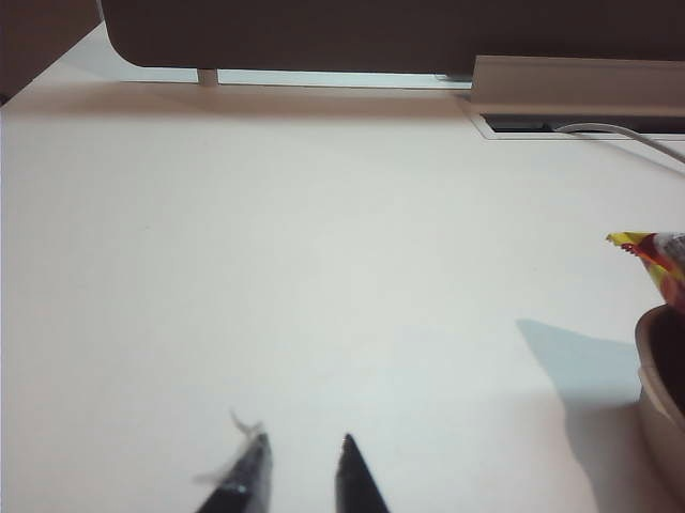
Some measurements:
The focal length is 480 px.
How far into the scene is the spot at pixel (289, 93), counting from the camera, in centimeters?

Approx. 59.2 cm

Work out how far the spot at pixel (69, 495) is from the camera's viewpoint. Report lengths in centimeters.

Approx. 19.8 cm

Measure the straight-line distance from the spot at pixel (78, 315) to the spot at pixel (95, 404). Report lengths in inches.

Approx. 2.6 in

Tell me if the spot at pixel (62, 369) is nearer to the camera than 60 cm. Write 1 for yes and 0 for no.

1

